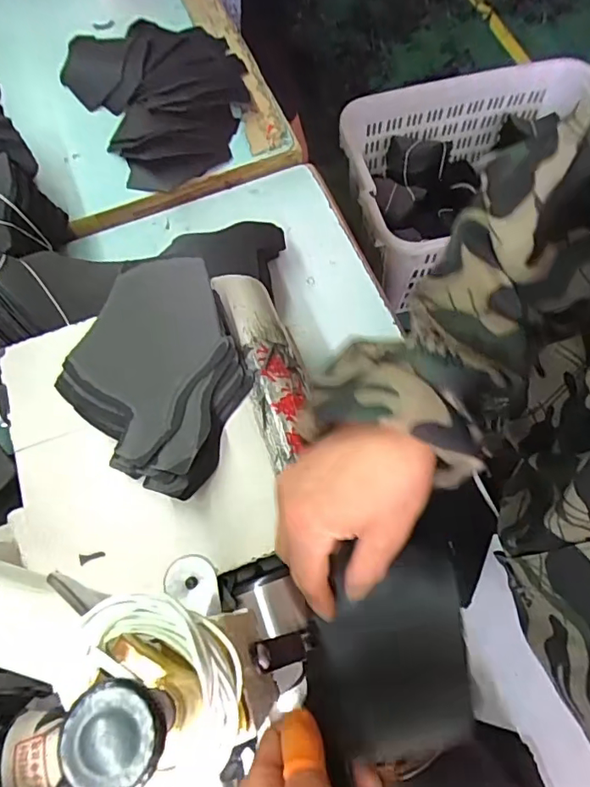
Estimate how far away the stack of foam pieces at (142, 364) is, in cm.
38.1
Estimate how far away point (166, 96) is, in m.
0.670
